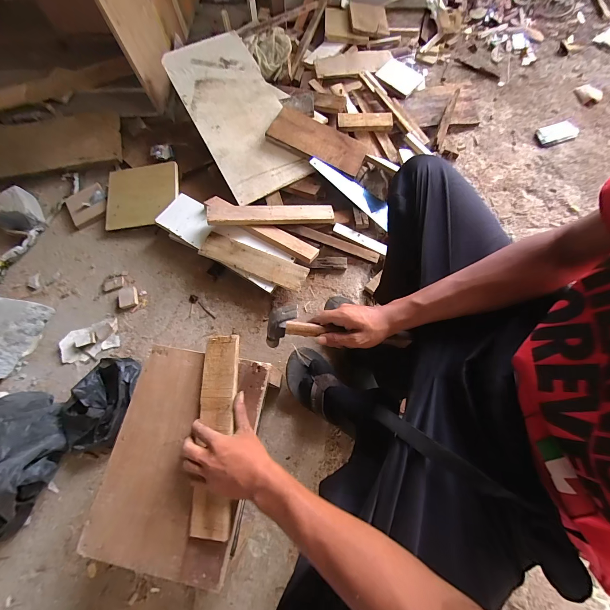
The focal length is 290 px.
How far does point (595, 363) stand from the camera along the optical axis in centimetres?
25.9

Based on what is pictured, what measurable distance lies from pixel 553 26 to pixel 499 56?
280 millimetres

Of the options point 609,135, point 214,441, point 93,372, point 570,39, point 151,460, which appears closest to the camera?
point 214,441

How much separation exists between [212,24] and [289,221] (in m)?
1.203

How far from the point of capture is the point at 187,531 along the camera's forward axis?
42.9 centimetres

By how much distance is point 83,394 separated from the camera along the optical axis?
0.668 meters

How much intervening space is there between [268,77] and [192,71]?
251mm

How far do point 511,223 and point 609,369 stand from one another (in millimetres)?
788

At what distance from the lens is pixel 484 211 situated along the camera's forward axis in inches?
19.79

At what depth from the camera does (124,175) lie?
0.901 m

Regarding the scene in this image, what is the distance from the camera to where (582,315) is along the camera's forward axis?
28.0 cm

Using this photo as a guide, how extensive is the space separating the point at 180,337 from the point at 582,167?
4.300 feet

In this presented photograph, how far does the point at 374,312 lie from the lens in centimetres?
45.1

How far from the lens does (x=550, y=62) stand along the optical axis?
106.7cm

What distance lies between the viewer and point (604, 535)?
0.865 ft

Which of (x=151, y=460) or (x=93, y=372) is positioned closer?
(x=151, y=460)

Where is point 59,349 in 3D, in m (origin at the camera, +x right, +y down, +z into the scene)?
(-0.644, 0.117, 0.757)

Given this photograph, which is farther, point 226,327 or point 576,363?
point 226,327

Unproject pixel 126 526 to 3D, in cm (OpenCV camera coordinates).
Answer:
(-26.8, 33.4, 43.5)

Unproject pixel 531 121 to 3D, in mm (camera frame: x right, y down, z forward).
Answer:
(770, -623, 980)

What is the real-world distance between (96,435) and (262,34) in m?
1.261

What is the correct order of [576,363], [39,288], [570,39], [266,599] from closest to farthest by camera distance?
[576,363] → [266,599] → [39,288] → [570,39]

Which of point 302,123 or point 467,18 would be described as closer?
point 302,123
